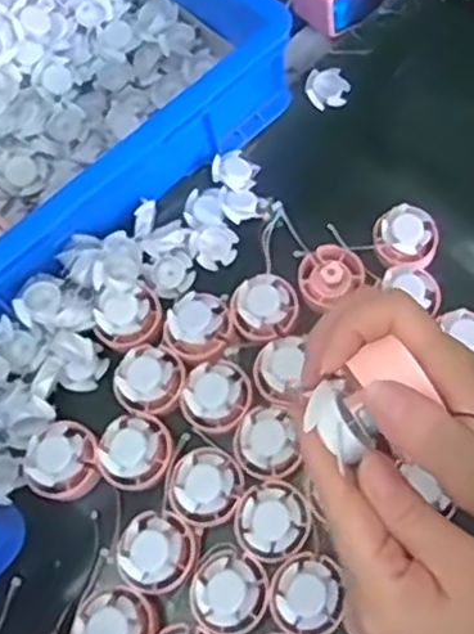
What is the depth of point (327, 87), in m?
0.762
